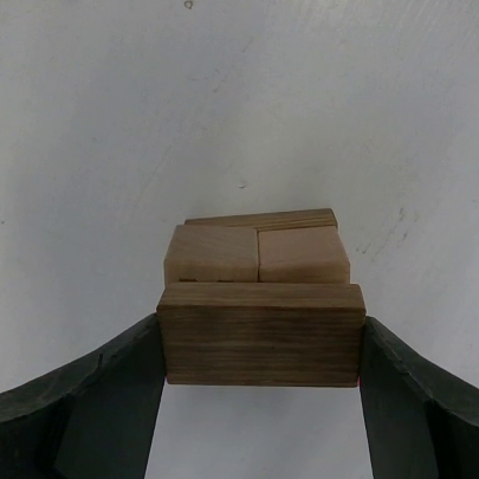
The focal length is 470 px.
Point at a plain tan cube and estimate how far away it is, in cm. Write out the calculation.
Pixel: (205, 253)
Edges: (167, 254), (257, 254)
Apparent size = 257 - 167 = 90 px
Actual size: about 2.9 cm
Depth = focal length * actual size / apparent size = 470 * 2.9 / 90 = 15.1 cm
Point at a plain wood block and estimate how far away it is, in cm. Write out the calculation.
Pixel: (228, 334)
Edges: (162, 332), (359, 335)
Apparent size = sqrt((359 - 162)^2 + (335 - 332)^2) = 197 px
Actual size: about 5.7 cm
Depth = focal length * actual size / apparent size = 470 * 5.7 / 197 = 13.6 cm
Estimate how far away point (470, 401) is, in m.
0.079
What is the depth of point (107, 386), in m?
0.096
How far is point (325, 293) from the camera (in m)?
0.136
